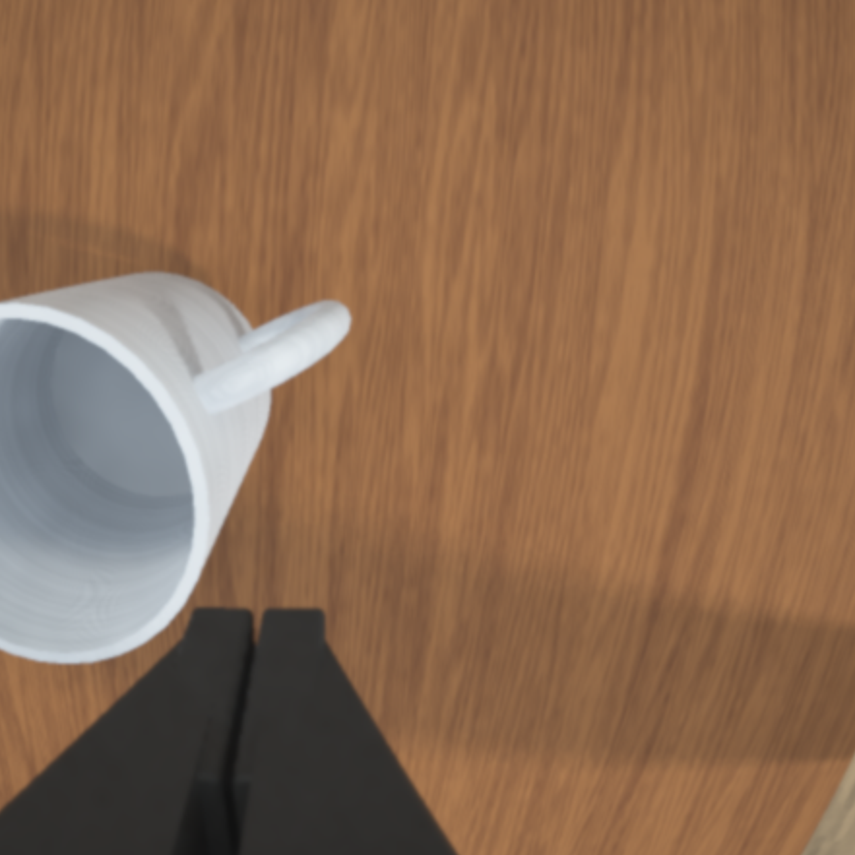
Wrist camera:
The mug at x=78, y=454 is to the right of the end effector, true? no
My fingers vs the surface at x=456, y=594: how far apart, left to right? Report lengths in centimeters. right: 5.9 cm
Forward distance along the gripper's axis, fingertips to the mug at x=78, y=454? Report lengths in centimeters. 17.3 cm
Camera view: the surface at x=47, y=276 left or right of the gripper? left
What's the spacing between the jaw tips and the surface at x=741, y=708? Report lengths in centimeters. 30.9 cm
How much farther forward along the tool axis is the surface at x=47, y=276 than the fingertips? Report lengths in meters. 0.176 m
